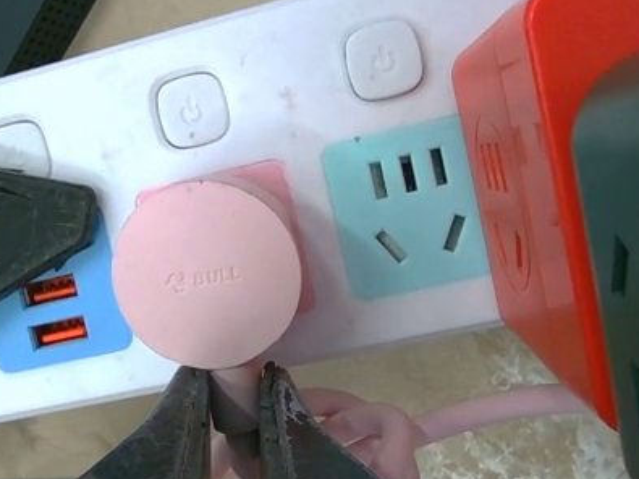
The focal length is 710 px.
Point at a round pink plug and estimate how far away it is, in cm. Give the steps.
Position in the image: (207, 266)
Endpoints: (207, 180), (207, 368)
Size in pixels = 368 − 180 = 188 px
Actual size ≈ 3.5 cm
Depth = focal length × actual size ÷ size in pixels = 710 × 3.5 ÷ 188 = 13.2 cm
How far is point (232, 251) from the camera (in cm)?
13.0
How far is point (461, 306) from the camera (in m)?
0.15
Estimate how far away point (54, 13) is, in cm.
27.9
